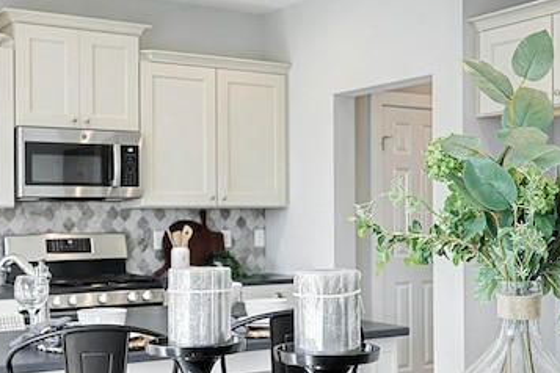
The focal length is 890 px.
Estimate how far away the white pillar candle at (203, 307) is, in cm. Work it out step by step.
Edge pixels: (199, 266), (199, 347)
Physical size ≈ 9.6 cm
Size in the image = 347 - 266 = 81 px
Depth = focal length * physical size / size in the image = 890 * 9.6 / 81 = 105.5 cm
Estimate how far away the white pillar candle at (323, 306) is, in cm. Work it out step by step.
Edge pixels: (327, 268), (327, 354)
Physical size ≈ 9.2 cm
Size in the image = 354 - 268 = 86 px
Depth = focal length * physical size / size in the image = 890 * 9.2 / 86 = 95.2 cm
